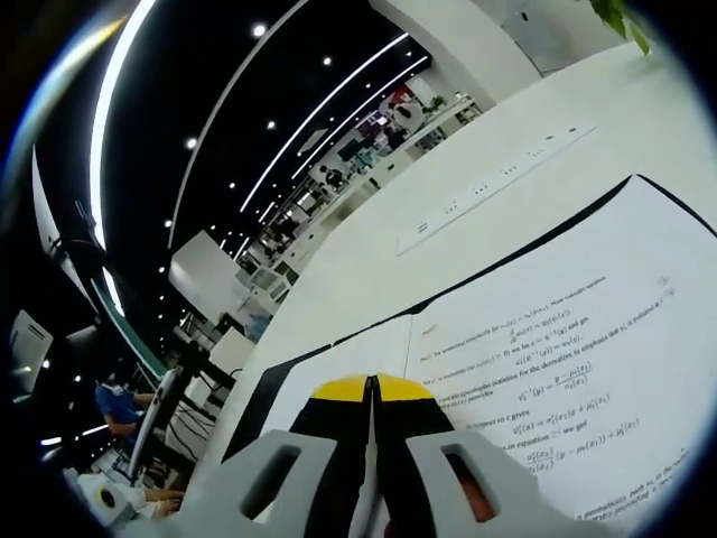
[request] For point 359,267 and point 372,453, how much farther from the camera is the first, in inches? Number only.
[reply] 10
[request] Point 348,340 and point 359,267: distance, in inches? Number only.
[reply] 7
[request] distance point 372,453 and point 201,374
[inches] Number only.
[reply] 21
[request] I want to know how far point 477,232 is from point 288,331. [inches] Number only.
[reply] 13
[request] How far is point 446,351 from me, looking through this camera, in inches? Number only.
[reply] 4
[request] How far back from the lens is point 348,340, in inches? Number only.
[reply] 8
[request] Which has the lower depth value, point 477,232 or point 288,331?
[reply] point 477,232
